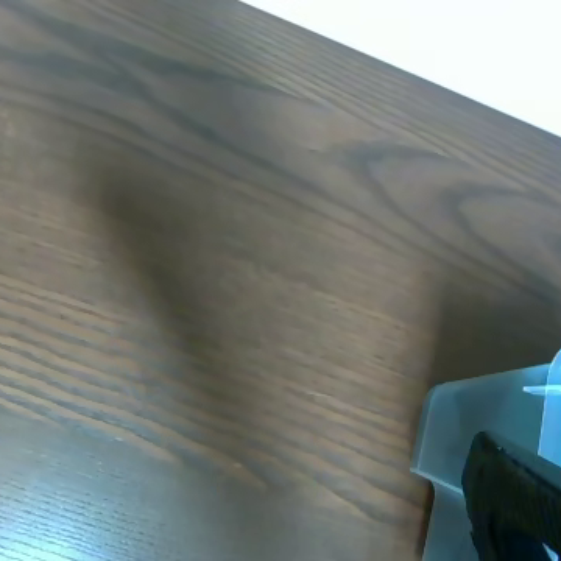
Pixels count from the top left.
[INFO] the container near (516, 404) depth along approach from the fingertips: 14 centimeters.
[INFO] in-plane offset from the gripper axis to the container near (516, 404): 16 centimeters right; 10 centimeters down.
